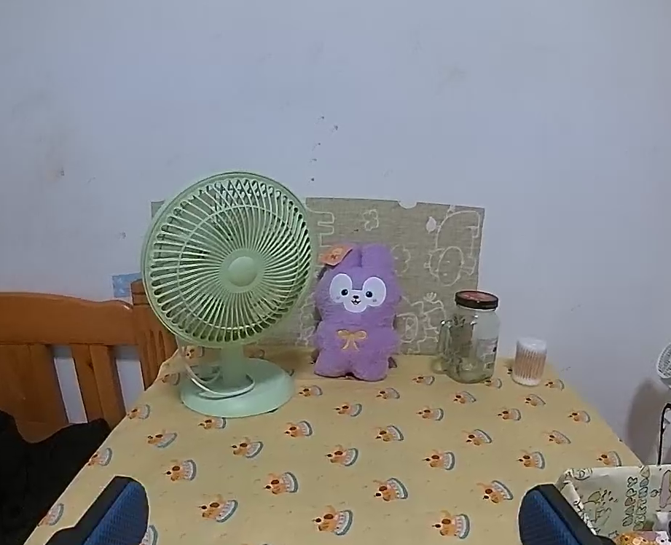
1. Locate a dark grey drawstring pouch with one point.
no dark grey drawstring pouch in view
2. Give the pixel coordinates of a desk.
(x=326, y=500)
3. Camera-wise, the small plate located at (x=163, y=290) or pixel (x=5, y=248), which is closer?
no small plate visible
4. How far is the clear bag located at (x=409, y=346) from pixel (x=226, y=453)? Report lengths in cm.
not in frame
